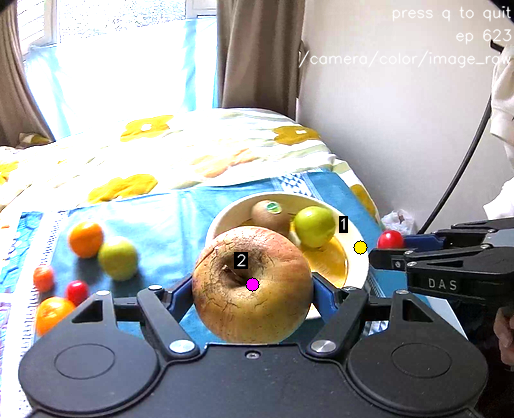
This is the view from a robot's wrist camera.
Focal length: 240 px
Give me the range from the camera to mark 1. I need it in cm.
Roughly 29.2 centimeters from the viewpoint.
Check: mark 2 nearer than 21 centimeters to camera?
yes
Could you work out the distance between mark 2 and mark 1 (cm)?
I'd say 22.7 centimeters.
